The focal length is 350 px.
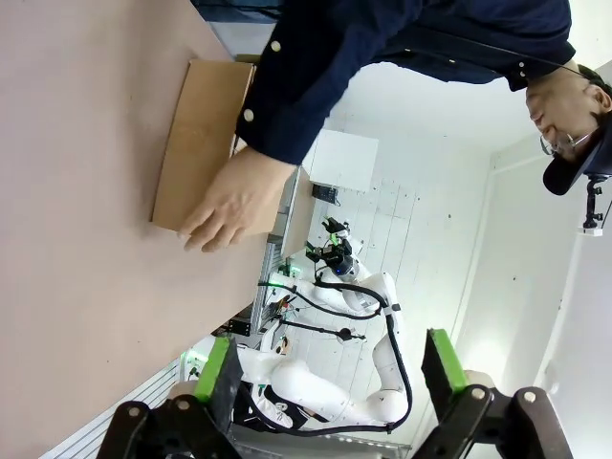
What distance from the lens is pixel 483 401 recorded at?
0.281ft

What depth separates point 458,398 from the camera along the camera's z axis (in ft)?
0.303

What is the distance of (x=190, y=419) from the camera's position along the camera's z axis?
88 millimetres

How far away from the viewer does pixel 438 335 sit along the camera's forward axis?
0.418 ft

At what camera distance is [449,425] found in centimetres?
8.0

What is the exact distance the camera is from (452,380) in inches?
3.97

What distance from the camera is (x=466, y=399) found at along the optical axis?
8.8cm

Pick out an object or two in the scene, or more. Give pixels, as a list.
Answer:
- box (197, 143)
